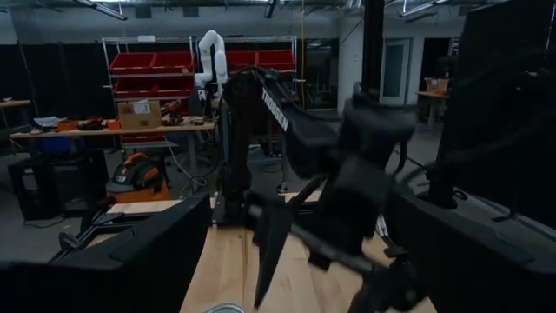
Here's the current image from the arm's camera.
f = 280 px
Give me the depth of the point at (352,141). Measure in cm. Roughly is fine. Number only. 30
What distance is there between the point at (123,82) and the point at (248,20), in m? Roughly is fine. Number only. 2.45
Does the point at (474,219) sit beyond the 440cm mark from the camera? Nope.
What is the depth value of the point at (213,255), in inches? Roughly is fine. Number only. 26
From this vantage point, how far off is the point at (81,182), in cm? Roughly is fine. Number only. 273
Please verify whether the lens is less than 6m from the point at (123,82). Yep.
